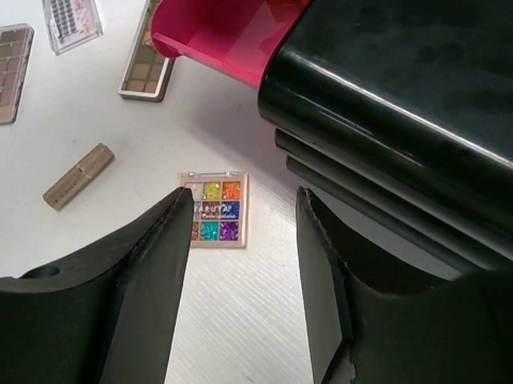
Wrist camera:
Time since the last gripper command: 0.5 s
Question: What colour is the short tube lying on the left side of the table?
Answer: The tube is a tan brown colour.

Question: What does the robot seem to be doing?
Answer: It seems to be lining up to pick up the small palette of colourful squares.

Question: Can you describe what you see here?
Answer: A black two-fingered gripper reaches over a white surface with a small palette of colourful glittery squares between its fingers. Other makeup-like palettes and a brown tube lie to the left and at the top. On the right is a large glossy black object, with a bright pink open container beside it at the top.

Question: Would moving the gripper 4 centimetres in its pointing direction leave it still before the black box near (454, 49)? Answer yes or no.
Answer: Yes

Question: Is the black box near (454, 49) left or right of the robot hand?
Answer: Easy: right.

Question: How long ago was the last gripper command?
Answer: The last gripper command was 0.5 s ago.

